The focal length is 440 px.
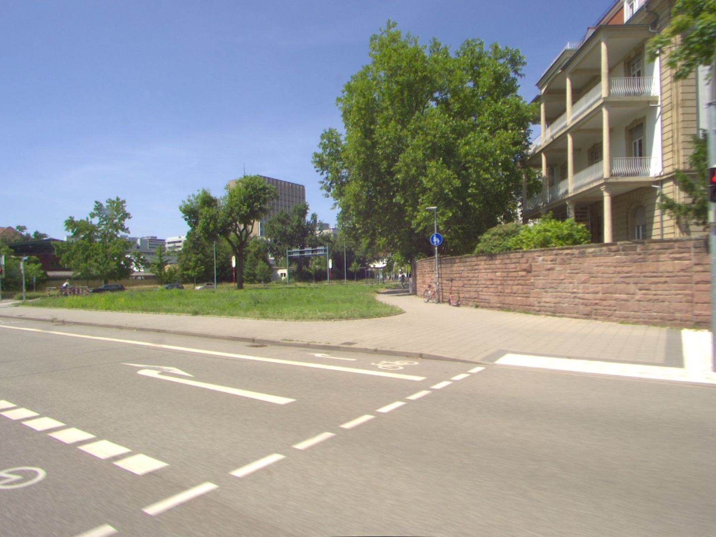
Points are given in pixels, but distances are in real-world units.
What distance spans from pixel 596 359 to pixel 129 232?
79.8m

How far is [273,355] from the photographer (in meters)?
9.71

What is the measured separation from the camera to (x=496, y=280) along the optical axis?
1708 centimetres

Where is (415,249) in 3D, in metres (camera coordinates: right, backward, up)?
(5.44, -41.19, 1.75)

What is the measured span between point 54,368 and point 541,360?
9.07m

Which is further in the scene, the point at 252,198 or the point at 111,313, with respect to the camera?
the point at 252,198

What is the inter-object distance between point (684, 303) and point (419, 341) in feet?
23.4

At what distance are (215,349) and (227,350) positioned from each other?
0.35 metres

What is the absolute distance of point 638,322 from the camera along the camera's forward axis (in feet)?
39.4

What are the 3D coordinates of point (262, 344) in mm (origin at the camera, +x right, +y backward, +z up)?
(-2465, -11590, -1917)

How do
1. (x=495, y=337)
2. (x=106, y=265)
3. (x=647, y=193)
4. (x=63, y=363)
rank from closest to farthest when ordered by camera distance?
1. (x=63, y=363)
2. (x=495, y=337)
3. (x=647, y=193)
4. (x=106, y=265)

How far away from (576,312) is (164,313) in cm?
1669

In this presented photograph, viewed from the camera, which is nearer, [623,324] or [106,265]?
[623,324]

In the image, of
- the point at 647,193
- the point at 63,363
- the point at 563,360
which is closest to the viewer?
the point at 563,360

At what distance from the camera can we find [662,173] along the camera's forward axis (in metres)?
23.4

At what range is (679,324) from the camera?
11.1m

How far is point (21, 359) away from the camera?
945 centimetres

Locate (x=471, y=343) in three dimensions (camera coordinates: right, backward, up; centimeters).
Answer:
(265, -1004, -166)

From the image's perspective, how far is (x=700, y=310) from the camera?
10.8 meters

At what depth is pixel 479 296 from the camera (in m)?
18.2

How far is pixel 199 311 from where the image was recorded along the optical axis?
1852cm

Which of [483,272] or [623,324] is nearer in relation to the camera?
[623,324]

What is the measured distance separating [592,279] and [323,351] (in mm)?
8728
